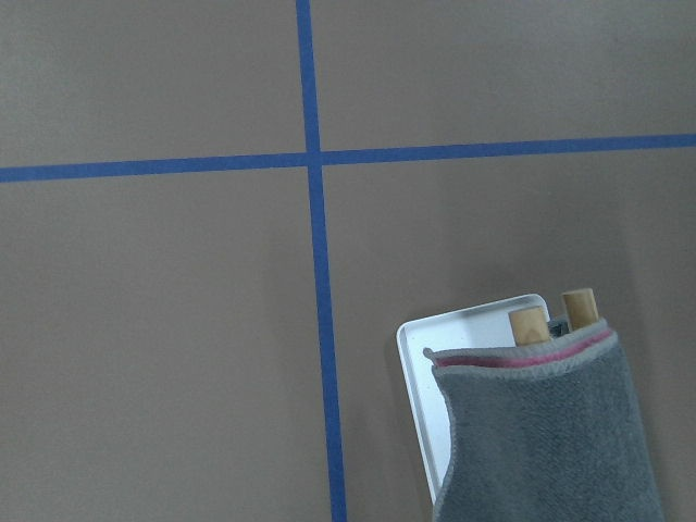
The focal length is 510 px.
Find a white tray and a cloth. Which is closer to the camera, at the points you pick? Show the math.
White tray: pixel (480, 326), depth: about 34.8 cm
Cloth: pixel (549, 448), depth: about 21.1 cm
Comparison: 21.1 < 34.8
Answer: cloth
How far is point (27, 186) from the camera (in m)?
0.334
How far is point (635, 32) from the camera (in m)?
0.387
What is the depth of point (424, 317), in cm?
34.8
